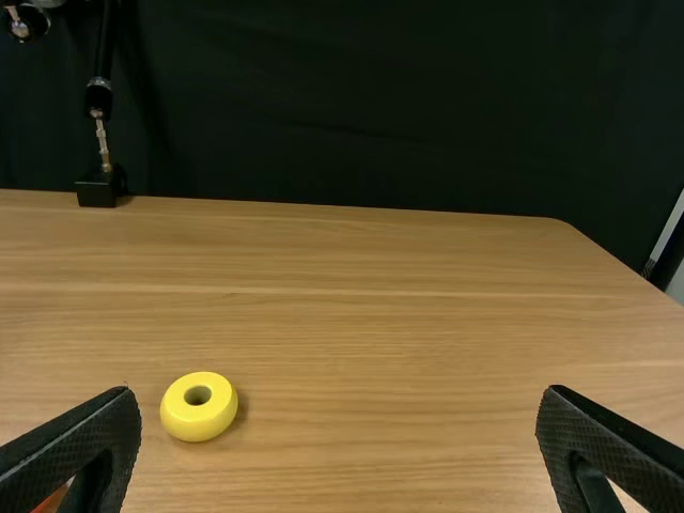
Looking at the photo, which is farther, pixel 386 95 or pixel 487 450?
pixel 386 95

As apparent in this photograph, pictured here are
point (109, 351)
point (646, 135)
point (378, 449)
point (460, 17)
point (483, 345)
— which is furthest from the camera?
point (646, 135)

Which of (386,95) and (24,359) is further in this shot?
(386,95)

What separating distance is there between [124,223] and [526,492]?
1.641ft

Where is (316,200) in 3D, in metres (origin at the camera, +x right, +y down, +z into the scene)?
(-0.031, -0.099, 0.709)

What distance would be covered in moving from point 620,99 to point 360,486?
2.388 feet

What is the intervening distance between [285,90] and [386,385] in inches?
18.93

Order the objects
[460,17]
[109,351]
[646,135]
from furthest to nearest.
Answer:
[646,135], [460,17], [109,351]

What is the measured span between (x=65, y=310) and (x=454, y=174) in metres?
0.59

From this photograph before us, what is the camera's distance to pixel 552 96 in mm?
656

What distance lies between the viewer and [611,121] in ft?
2.23

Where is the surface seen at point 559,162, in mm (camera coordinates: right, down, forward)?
(385, -164, 707)

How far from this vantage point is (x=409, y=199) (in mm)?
720

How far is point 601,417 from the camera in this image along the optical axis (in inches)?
2.91

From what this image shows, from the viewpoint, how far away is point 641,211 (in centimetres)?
75.8

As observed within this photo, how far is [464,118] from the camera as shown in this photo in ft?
2.17

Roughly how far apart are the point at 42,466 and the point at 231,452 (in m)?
0.21

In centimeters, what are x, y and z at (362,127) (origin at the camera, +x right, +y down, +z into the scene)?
(4.4, -20.8, 66.0)

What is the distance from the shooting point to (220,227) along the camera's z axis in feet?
1.75

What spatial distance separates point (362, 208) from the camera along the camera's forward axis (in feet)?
2.08

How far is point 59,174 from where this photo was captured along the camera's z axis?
641mm

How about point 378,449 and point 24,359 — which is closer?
point 378,449

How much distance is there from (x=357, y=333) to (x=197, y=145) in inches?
17.41
